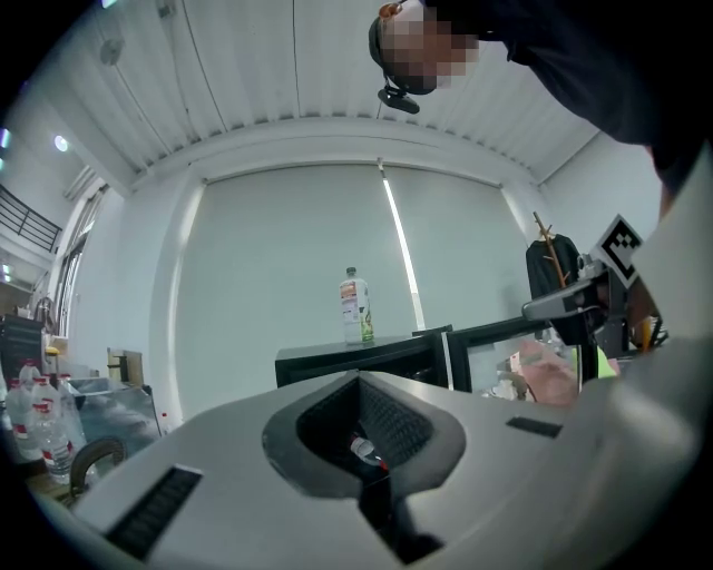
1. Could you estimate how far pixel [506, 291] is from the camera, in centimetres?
126.9 centimetres
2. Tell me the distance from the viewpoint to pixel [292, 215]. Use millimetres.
1192 millimetres
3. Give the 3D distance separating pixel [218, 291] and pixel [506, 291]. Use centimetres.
237.2 centimetres
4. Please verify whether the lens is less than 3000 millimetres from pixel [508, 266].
Yes
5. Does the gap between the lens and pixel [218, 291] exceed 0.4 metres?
Yes
